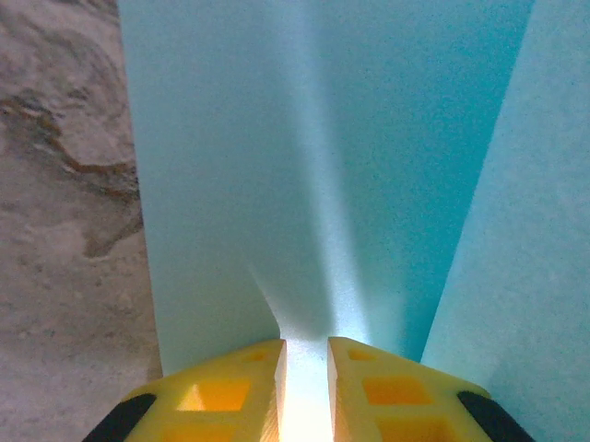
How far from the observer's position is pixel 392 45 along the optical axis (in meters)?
0.058

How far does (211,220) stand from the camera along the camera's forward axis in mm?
63

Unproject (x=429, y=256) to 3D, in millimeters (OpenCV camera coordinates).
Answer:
(30, 8, 82)

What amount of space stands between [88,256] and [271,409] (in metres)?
0.040

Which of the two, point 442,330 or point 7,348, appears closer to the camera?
point 7,348

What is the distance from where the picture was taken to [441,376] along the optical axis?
68mm

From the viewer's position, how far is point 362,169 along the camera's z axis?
7.0 centimetres

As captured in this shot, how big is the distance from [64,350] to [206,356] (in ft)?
0.090

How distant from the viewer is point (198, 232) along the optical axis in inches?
2.48

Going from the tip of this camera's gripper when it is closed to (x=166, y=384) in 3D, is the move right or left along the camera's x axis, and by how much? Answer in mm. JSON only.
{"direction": "left", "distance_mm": 26}

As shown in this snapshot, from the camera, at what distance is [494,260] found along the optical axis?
67 mm

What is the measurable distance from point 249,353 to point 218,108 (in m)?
0.052

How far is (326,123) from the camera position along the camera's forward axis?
0.064 metres

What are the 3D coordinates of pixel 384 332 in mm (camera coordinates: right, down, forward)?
(22, 29, 93)

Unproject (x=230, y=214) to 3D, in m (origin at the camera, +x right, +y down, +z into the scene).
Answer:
(-0.012, -0.001, 0.064)

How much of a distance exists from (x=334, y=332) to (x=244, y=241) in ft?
0.124

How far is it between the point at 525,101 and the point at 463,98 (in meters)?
0.010

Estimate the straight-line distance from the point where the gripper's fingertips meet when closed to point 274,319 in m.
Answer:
0.018

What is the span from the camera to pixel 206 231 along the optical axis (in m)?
0.064

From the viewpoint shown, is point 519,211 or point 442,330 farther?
point 442,330

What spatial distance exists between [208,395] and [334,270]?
0.118ft

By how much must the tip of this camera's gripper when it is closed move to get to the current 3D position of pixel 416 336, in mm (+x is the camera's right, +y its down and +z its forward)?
(29, -5, 0)

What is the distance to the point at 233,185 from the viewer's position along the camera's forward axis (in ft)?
0.202
